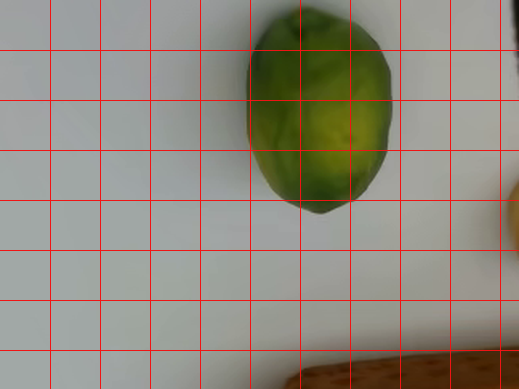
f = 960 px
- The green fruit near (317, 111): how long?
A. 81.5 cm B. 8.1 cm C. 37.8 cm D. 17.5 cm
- B. 8.1 cm
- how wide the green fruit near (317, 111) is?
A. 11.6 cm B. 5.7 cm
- B. 5.7 cm
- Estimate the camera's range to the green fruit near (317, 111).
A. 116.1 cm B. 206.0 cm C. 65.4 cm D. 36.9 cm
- D. 36.9 cm
